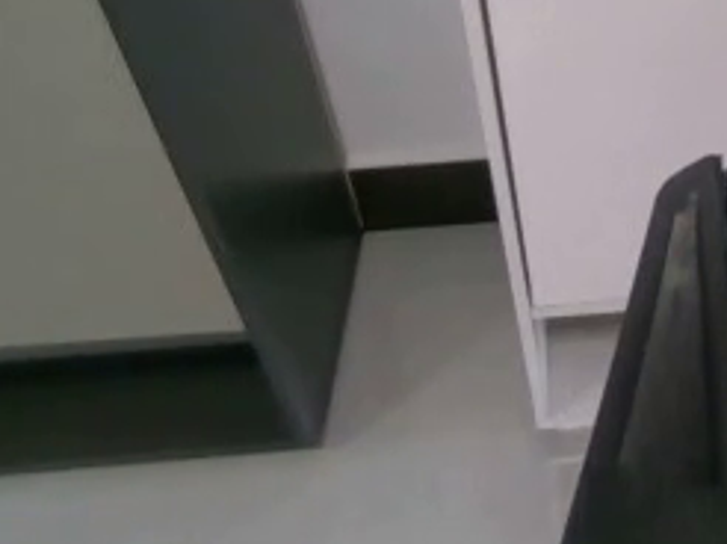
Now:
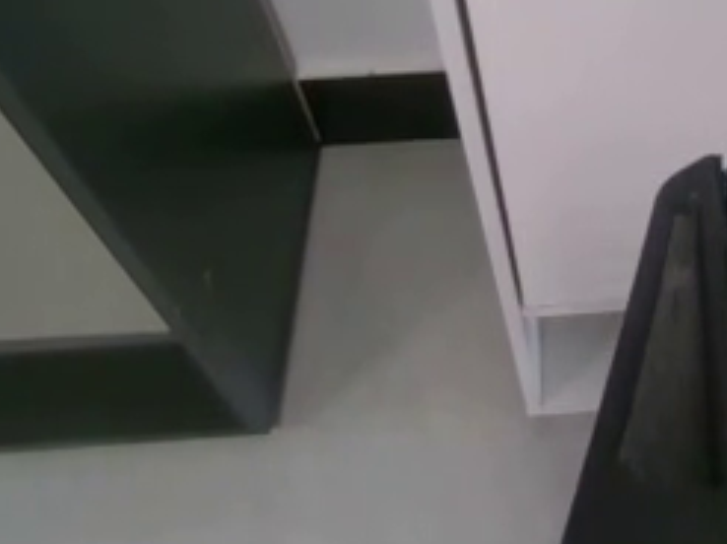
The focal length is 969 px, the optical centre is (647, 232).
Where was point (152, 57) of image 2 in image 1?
[245, 116]
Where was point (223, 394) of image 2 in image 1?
[280, 404]
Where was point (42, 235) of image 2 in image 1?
[157, 237]
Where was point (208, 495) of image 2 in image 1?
[260, 503]
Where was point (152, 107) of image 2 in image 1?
[243, 152]
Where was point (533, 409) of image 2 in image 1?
[541, 421]
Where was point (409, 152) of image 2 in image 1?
[439, 235]
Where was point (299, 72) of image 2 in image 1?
[349, 163]
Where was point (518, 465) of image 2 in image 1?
[530, 473]
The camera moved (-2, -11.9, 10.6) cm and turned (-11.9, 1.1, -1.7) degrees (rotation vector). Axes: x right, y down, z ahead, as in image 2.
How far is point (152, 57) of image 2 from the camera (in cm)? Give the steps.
Same point in image 1: (245, 116)
Lens distortion: small
Without the rotation = (245, 116) rotated by (11.9, -1.1, 1.7) degrees = (209, -112)
Disparity in y = -112 − 57 = -169 px
Pixels from centre = -112 − 232 = -344 px
Depth = (focal length × move down − pixels from centre × move ahead) / disparity = (969 × (-11.9) − (-344) × 10.6) / (-169) = (-11531.1 − (-3646.4)) / (-169) = -7884.7 / (-169) = 46.7 cm
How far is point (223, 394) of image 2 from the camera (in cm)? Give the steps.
Same point in image 1: (280, 404)
Lens distortion: small
Without the rotation = (280, 404) rotated by (11.9, -1.1, 1.7) degrees = (262, 190)
Disparity in y = 190 − 394 = -204 px
Pixels from centre = 190 − 232 = -42 px
Depth = (focal length × move down − pixels from centre × move ahead) / disparity = (969 × (-11.9) − (-42) × 10.6) / (-204) = (-11531.1 − (-445.2)) / (-204) = -11085.9 / (-204) = 54.3 cm
